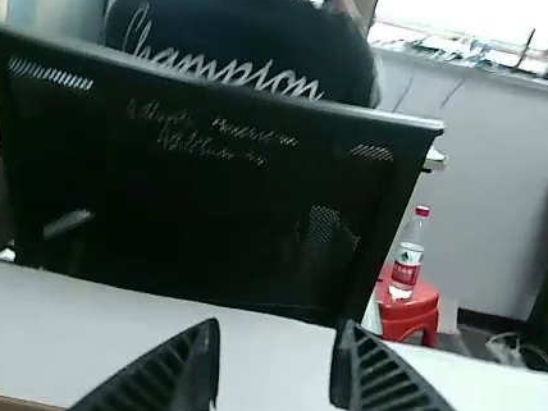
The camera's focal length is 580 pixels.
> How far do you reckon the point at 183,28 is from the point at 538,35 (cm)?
It's about 172.6 centimeters.
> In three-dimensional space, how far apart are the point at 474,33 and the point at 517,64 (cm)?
18.5 centimeters or so.
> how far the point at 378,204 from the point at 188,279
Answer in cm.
24.9 centimeters or so.
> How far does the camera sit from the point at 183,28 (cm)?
I'd estimate 73.2 centimeters.
